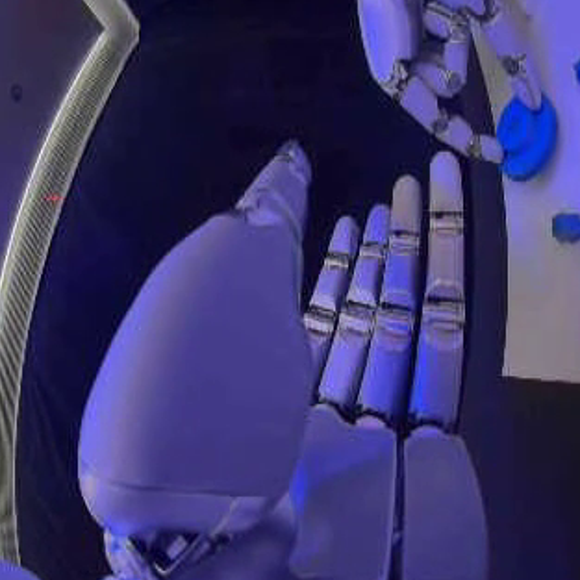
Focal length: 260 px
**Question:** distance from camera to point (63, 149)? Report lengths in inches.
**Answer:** Roughly 37.0 in

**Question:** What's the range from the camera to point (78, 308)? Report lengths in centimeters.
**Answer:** Roughly 81.4 cm

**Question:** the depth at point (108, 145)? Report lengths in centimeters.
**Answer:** Roughly 95.3 cm

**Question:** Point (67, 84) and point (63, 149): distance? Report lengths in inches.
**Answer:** Roughly 13.9 in

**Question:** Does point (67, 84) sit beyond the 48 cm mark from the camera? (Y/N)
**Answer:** Y

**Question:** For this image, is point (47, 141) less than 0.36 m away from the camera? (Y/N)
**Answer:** N

